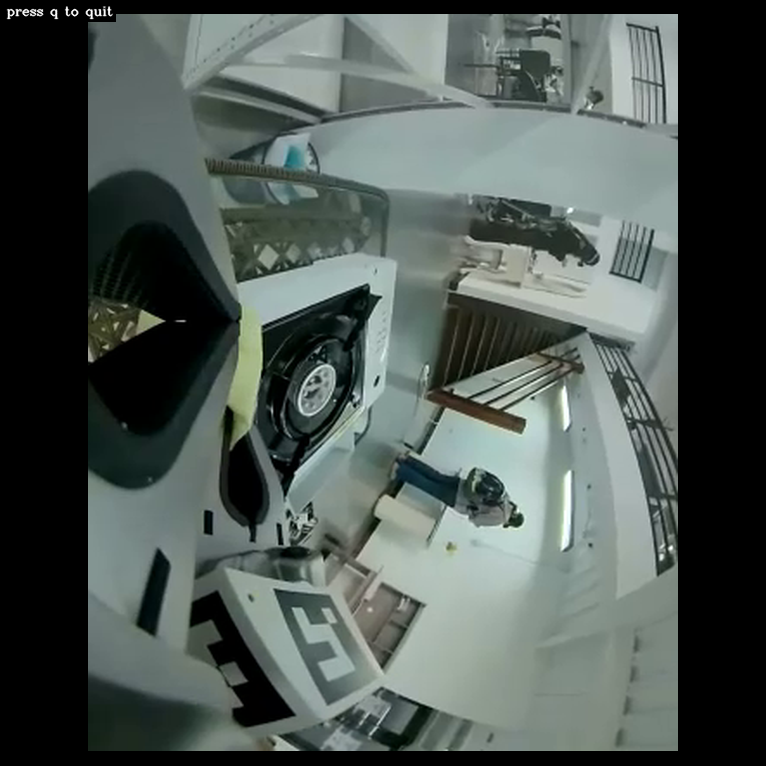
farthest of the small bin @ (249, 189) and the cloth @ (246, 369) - the small bin
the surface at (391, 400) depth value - 2.460 metres
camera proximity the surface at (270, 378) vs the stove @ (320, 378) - the surface at (270, 378)
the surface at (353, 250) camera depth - 0.398 metres
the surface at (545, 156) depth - 0.410 metres
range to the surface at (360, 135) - 0.554 metres
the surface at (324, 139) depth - 0.600 metres
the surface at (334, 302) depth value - 0.275 metres
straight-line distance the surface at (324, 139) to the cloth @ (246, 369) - 0.898 metres
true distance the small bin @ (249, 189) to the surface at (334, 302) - 0.156 metres
